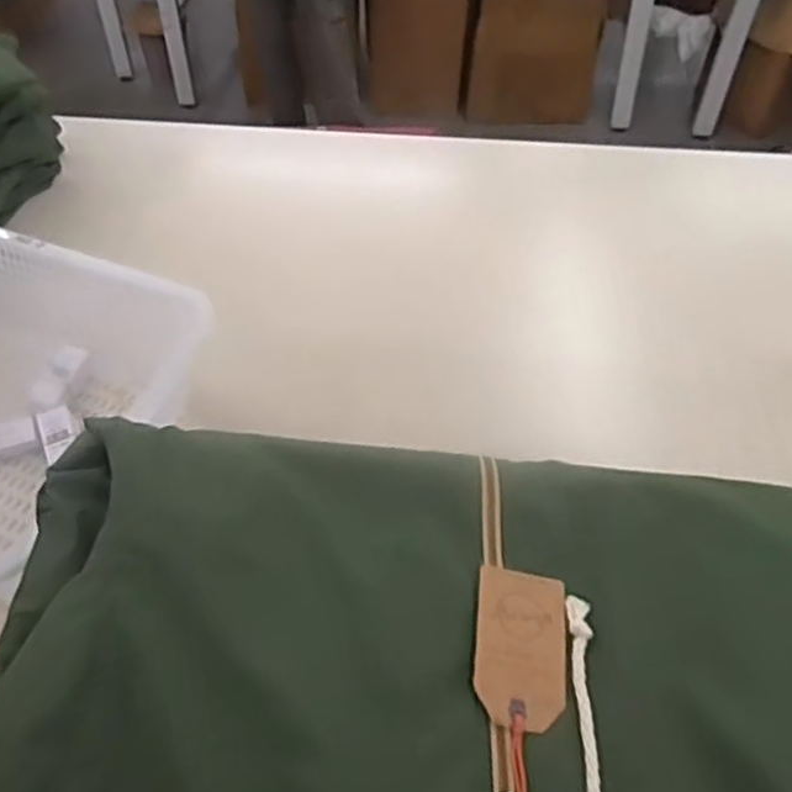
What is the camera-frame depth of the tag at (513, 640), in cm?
53.0
